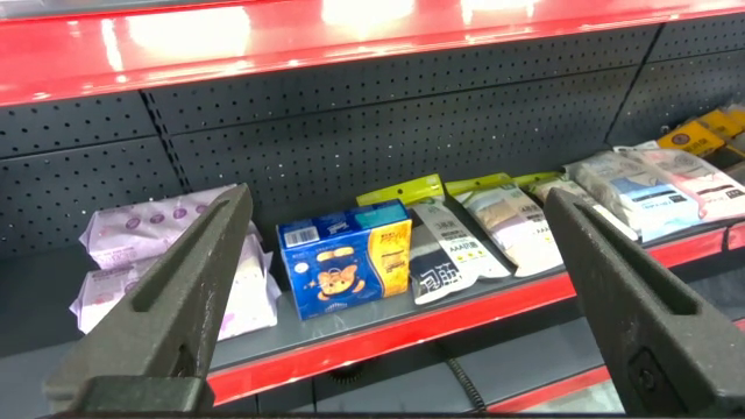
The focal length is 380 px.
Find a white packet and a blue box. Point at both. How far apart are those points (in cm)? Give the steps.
White packet: at (510, 217), depth ≈ 63.4 cm
Blue box: at (345, 248), depth ≈ 45.8 cm
Gap across the image ≈ 26.7 cm
Depth gap = 63.4 - 45.8 = 17.6 cm
Total distance = √(gap across the image² + depth gap²) = √(26.7² + 17.6²) = 32.0 cm
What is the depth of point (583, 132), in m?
0.793
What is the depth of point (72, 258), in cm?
62.2
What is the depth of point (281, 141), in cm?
61.4
